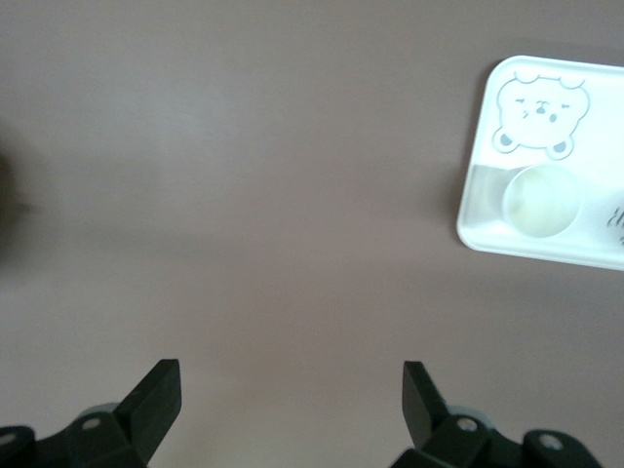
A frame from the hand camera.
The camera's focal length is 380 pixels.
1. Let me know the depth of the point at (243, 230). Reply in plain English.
The point at (243, 230) appears at a camera distance of 48.2 centimetres.
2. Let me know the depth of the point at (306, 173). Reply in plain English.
The point at (306, 173) appears at a camera distance of 46.1 centimetres.
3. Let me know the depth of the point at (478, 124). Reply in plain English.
The point at (478, 124) appears at a camera distance of 43.4 centimetres.
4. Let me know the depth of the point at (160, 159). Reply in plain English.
The point at (160, 159) appears at a camera distance of 47.0 centimetres.
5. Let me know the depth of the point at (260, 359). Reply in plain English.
The point at (260, 359) appears at a camera distance of 51.9 centimetres.
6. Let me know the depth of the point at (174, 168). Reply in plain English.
The point at (174, 168) appears at a camera distance of 47.1 centimetres.
